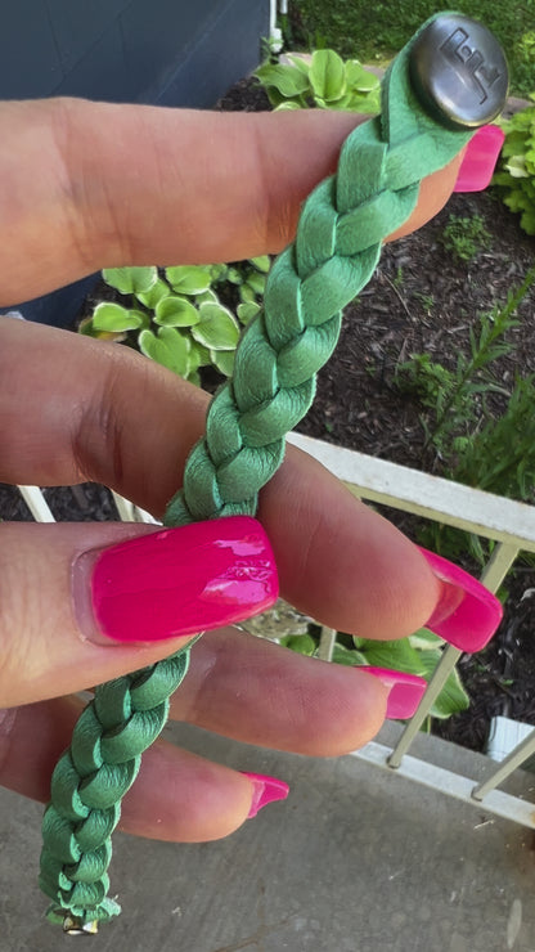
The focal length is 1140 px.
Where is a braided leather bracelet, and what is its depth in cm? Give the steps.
Pixel: (272, 405)
Edges: (53, 920), (452, 13)
Apparent size = sqrt((452 - 53)^2 + (920 - 13)^2) = 991 px
Real size: about 15.5 cm
Distance = focal length * real size / apparent size = 1140 * 15.5 / 991 = 17.8 cm
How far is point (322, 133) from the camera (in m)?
0.203
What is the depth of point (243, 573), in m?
0.174
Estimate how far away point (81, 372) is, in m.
0.240
